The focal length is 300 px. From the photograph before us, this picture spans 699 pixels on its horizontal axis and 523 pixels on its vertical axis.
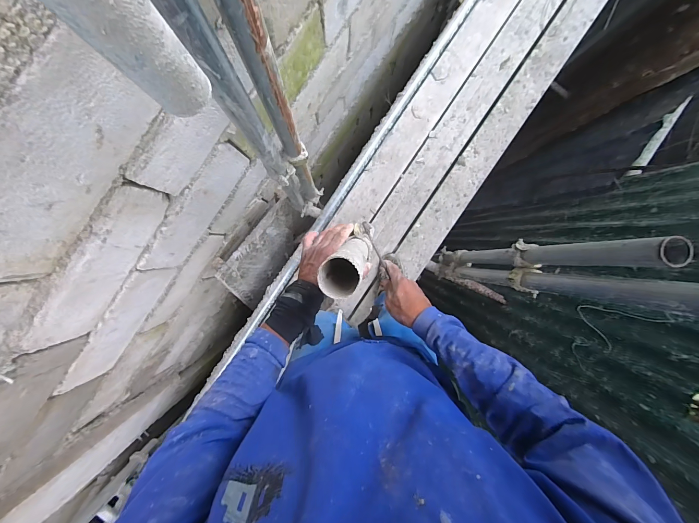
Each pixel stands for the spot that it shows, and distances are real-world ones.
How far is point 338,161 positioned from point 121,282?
61.86 inches

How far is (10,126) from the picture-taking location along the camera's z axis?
0.346 meters

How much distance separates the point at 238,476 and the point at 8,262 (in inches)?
18.79

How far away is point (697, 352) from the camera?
69.2 cm

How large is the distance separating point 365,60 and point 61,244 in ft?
4.303

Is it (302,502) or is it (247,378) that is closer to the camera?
(302,502)

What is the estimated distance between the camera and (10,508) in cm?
80.6

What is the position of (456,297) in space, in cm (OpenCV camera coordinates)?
(70.9, 23.6, 201.5)

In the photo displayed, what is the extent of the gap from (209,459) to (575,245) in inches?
28.71

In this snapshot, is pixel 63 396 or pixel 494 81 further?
pixel 494 81

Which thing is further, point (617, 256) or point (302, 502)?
point (617, 256)

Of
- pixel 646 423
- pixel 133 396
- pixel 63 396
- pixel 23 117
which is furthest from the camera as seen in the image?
pixel 133 396

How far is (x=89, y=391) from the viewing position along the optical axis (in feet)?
3.004

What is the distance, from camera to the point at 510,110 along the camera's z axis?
1.353 m

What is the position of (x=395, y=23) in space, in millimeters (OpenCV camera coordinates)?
(206, -1075, 1376)

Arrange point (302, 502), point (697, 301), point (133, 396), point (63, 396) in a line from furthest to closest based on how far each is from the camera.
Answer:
1. point (133, 396)
2. point (63, 396)
3. point (697, 301)
4. point (302, 502)

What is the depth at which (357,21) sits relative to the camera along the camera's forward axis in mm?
997

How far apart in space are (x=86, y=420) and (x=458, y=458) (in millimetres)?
1274

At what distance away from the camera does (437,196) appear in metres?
1.383

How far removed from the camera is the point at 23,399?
0.660 metres

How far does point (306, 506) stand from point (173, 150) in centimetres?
64.6

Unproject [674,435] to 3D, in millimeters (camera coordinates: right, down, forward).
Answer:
(694, 373, 651)

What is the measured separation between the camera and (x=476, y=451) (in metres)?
0.280
